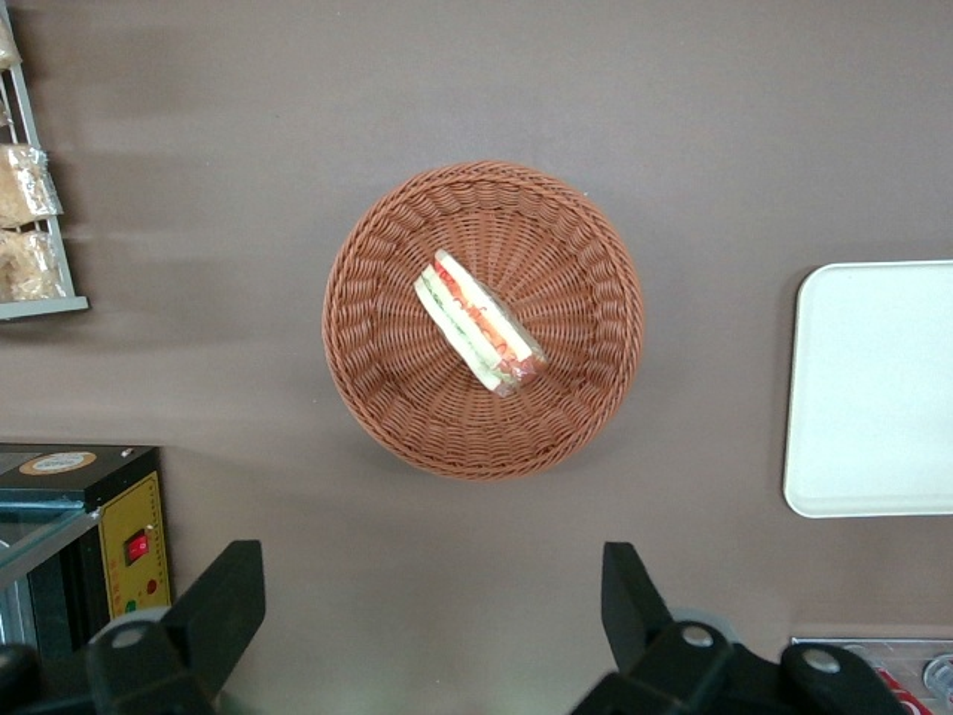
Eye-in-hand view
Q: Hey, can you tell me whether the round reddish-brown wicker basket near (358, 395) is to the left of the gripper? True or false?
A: True.
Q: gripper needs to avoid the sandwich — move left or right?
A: Left.
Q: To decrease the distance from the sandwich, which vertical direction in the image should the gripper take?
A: Up.
